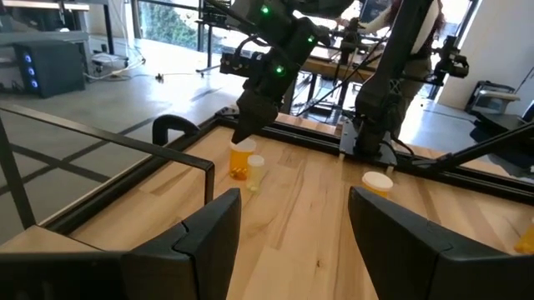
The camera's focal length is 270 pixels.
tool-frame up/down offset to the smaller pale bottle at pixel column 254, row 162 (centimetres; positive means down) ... 10.7
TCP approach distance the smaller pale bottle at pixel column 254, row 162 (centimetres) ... 30.6
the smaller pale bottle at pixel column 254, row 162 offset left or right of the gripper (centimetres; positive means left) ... 3.5
